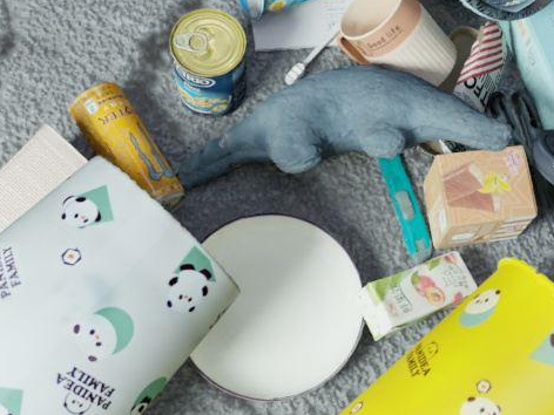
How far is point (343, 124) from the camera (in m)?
1.069
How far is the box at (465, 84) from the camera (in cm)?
118.6
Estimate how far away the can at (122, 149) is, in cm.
110.9
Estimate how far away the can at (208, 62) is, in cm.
112.2
